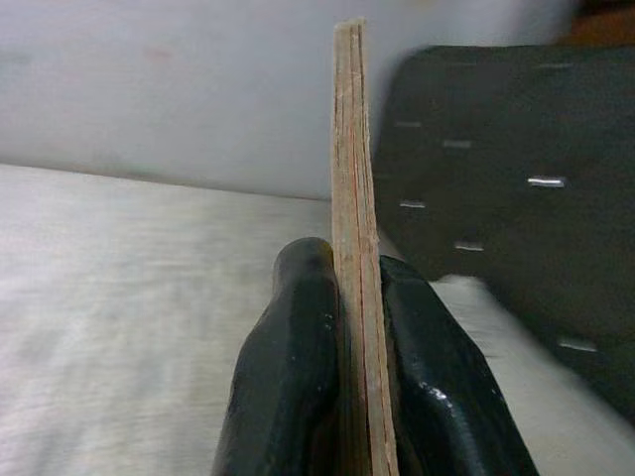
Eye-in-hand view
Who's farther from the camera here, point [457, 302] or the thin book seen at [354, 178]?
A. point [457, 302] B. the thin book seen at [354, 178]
A
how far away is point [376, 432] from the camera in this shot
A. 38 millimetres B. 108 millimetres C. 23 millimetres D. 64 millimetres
D
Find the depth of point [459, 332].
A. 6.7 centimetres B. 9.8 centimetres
A
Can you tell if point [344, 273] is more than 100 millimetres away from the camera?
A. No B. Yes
A
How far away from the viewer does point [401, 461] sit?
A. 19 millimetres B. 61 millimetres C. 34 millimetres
B
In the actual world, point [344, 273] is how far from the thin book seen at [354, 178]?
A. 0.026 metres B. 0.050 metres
A
